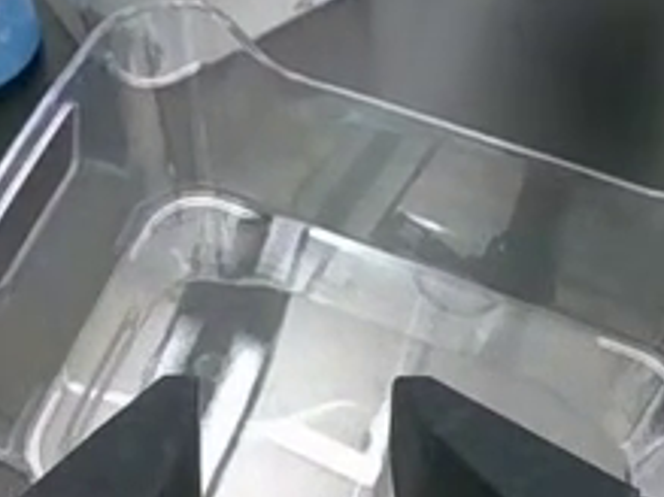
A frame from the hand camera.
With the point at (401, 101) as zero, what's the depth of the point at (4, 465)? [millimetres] -98 mm
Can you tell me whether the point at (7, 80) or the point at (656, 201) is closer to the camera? the point at (656, 201)
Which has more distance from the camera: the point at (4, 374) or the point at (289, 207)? the point at (289, 207)
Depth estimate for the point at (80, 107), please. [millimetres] 326 mm
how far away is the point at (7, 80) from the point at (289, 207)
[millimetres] 148 mm
